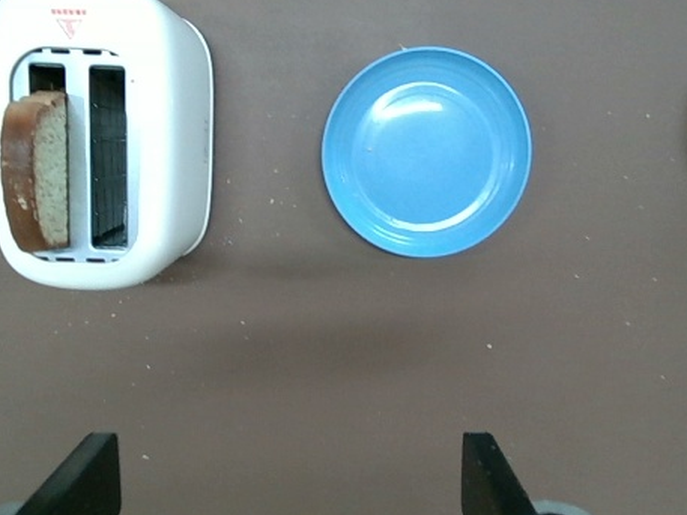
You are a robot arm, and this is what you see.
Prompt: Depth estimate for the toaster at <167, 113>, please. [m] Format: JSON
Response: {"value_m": 0.405}

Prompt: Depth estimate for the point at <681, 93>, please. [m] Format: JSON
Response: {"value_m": 0.573}

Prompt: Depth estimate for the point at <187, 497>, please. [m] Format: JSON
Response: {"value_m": 0.633}

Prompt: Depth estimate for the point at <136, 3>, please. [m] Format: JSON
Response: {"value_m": 0.385}

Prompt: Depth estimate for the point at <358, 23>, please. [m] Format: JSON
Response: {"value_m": 0.544}

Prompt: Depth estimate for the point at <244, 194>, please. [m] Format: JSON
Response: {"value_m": 0.572}

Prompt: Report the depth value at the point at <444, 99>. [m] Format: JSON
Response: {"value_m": 0.553}

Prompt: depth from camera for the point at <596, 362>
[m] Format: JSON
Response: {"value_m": 0.626}

